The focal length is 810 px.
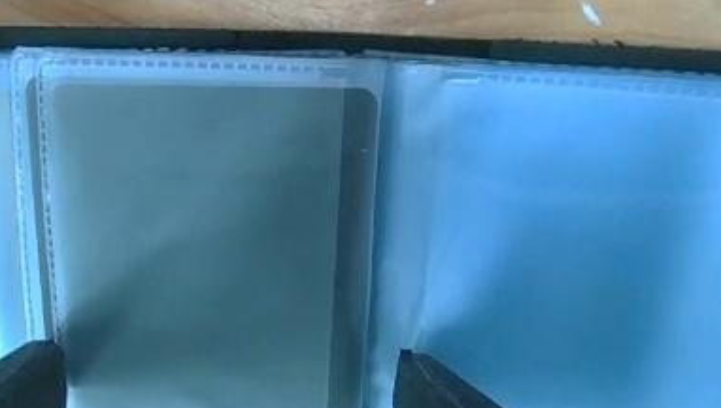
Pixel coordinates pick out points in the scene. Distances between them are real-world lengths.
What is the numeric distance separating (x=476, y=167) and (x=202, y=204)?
45 mm

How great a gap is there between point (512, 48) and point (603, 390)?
0.06 metres

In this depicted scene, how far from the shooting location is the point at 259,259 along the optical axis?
0.448ft

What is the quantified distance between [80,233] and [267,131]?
0.122ft

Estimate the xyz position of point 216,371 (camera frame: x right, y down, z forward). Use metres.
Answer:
(-0.026, 0.030, 0.142)

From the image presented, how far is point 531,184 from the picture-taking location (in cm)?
13.3

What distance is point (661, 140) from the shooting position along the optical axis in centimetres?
13.0

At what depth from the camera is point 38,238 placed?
13.5 cm

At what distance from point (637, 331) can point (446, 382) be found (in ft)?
0.12

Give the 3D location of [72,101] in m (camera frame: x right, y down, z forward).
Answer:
(-0.047, -0.017, 0.129)

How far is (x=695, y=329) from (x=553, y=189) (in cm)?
3.2

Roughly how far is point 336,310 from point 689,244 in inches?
2.22

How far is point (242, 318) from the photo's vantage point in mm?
139

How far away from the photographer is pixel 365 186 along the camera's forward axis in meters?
0.13

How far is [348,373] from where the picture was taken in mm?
143

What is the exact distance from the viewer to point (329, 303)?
0.14 m

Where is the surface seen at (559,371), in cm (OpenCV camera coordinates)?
(3.3, 2.8, 14.0)

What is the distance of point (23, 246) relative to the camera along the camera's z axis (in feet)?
0.45
